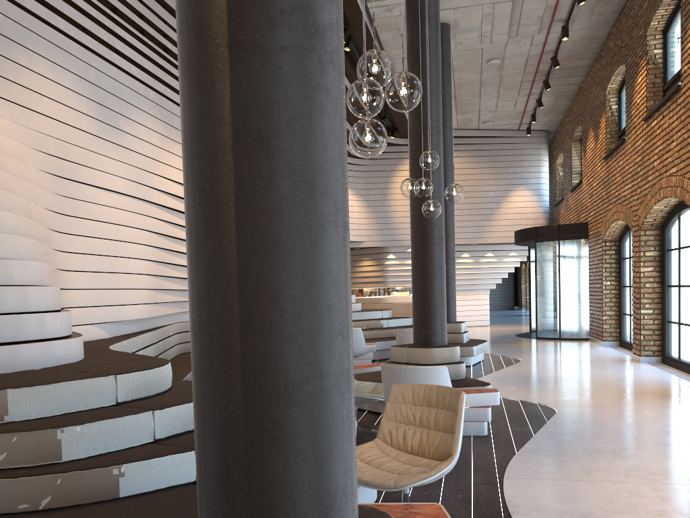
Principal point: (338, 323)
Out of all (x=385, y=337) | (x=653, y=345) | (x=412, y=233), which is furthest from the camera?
(x=385, y=337)

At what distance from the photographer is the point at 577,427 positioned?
5543 millimetres

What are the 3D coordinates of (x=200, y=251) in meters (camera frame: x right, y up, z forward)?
(-0.29, 0.15, 1.25)

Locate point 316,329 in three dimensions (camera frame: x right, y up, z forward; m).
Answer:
(-0.05, -0.01, 1.24)

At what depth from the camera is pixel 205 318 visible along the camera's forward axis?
1.25 meters

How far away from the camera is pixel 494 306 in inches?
1382

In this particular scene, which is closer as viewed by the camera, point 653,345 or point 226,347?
point 226,347

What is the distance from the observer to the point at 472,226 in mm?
18601

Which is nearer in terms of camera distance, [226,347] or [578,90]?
[226,347]

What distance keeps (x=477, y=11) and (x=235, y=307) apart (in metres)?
10.6

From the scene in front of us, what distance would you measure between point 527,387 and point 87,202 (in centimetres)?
574

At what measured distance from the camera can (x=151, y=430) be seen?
3.19m

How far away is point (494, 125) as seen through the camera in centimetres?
1770

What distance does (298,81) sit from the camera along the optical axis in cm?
121

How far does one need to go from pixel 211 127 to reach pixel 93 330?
18.1 feet

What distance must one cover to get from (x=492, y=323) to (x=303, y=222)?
21326 mm

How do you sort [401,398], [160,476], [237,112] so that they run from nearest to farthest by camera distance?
1. [237,112]
2. [160,476]
3. [401,398]

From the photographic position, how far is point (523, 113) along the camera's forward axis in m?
16.5

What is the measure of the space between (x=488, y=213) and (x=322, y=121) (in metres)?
18.2

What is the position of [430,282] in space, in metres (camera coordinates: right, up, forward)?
(1.00, 0.44, 6.42)

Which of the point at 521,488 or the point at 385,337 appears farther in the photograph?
the point at 385,337

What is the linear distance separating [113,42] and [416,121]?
3.49 meters

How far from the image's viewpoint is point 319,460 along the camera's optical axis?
1255mm
